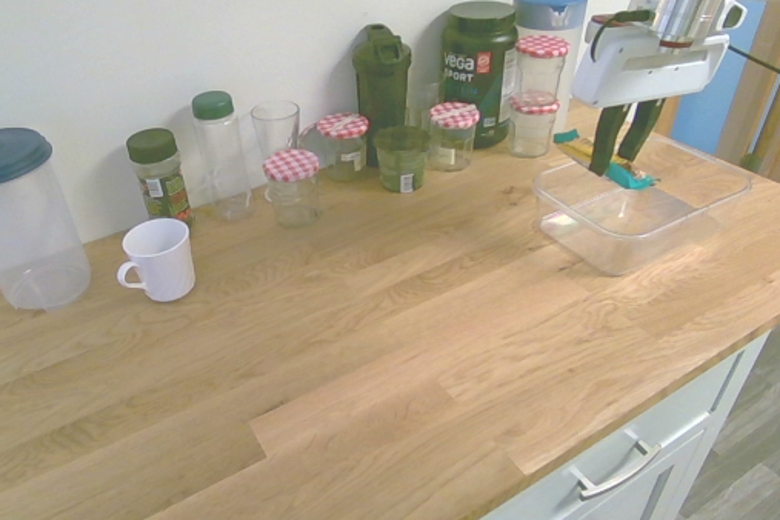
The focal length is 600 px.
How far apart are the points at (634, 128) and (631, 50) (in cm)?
13.3
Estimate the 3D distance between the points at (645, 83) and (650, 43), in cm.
4.7
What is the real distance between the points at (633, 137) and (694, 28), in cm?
14.8
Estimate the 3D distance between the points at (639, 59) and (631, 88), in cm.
3.1
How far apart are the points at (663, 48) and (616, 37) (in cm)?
6.6
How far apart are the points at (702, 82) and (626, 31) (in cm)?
15.7
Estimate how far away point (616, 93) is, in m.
0.636
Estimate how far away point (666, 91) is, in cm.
67.5
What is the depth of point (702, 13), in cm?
59.1
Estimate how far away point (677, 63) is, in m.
0.657
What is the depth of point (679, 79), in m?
0.673
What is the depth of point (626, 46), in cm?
60.3
